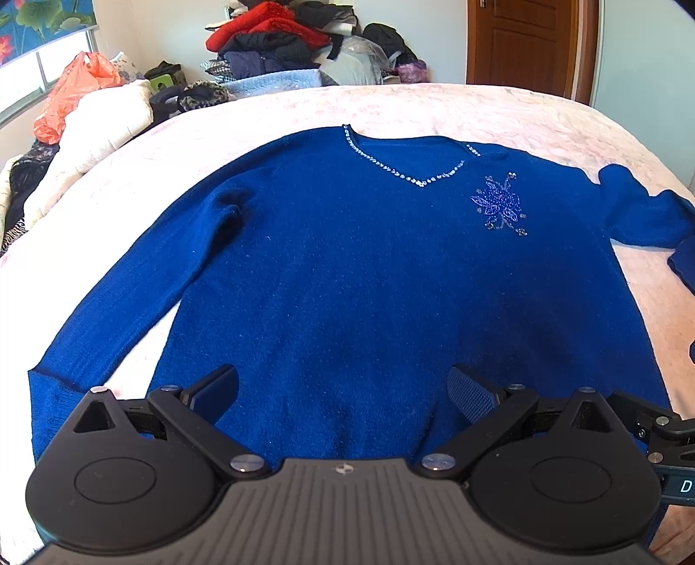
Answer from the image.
Next: depth of point (213, 64) minus depth of point (498, 394). In cm, please. 123.5
is there a bed here
Yes or no? yes
